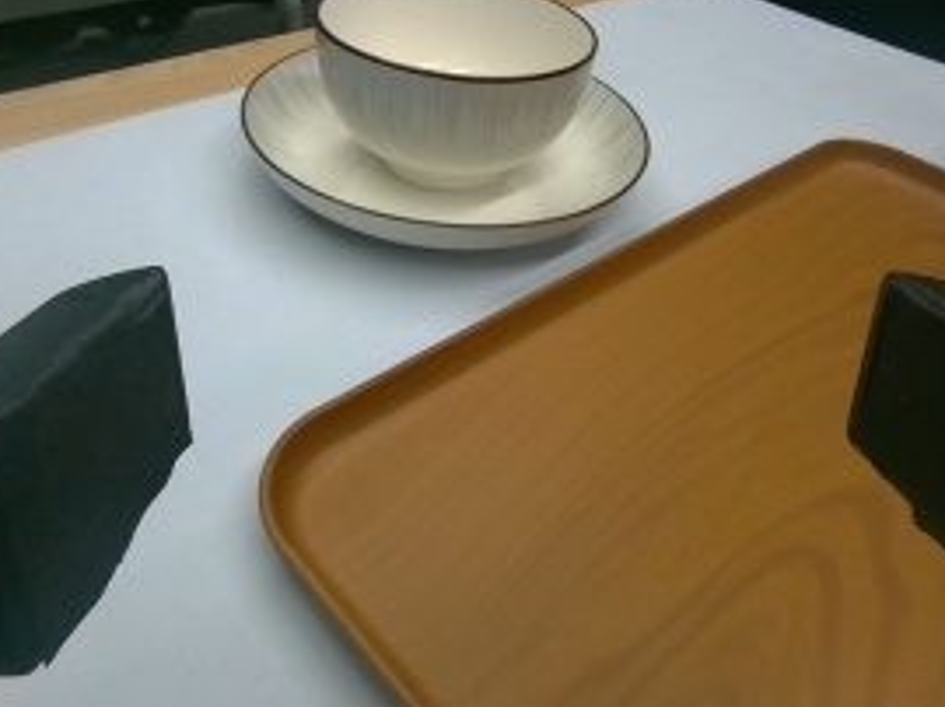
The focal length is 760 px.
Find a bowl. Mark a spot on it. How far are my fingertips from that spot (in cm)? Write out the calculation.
Where the fingertips would meet: at (499, 306), depth: about 10.8 cm
Bowl: at (453, 54), depth: about 36.4 cm
Forward = object depth - fingertip depth = 36.4 - 10.8 = 25.6 cm
Right of the fingertips: about -1.1 cm
Down from the fingertips: about -13.2 cm
Distance = sqrt(forward^2 + right^2 + down^2) = sqrt(25.6^2 + (-1.1)^2 + (-13.2)^2) = 28.8 cm
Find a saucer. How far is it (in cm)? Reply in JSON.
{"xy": [561, 190], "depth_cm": 34.7}
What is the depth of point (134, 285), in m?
0.081
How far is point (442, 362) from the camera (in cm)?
25.2
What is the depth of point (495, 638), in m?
0.188
